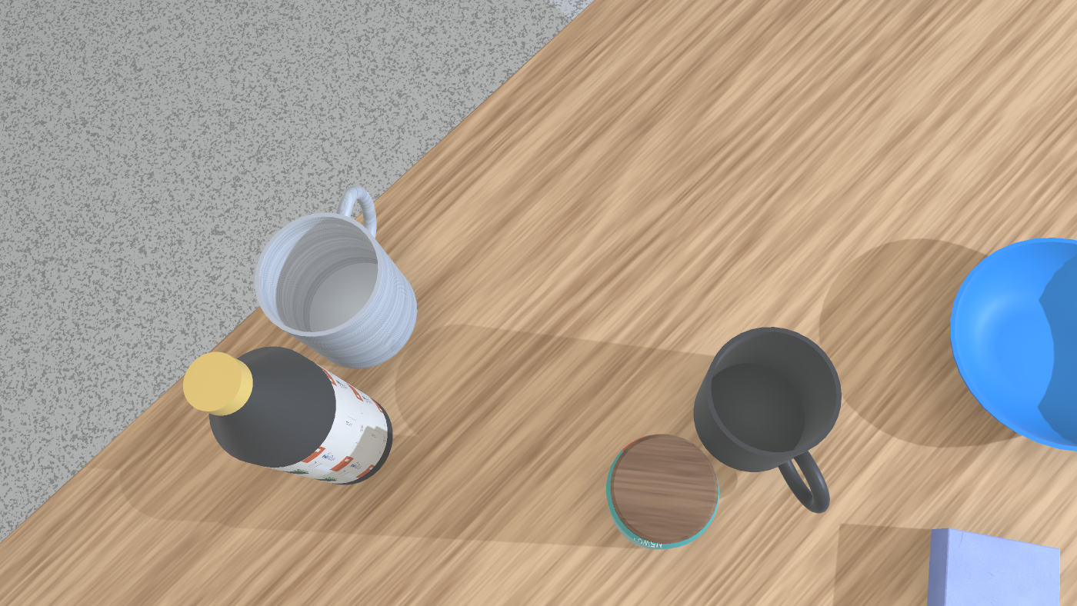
How far does the camera sit from the bottle located at (290, 414)?
Approx. 17.3 in.
In this image, is the jar located at (661, 491) narrower than 1 in? Yes or no?
No.
Between the jar located at (661, 491) and the mug located at (335, 284), which is at greater depth?
The mug.
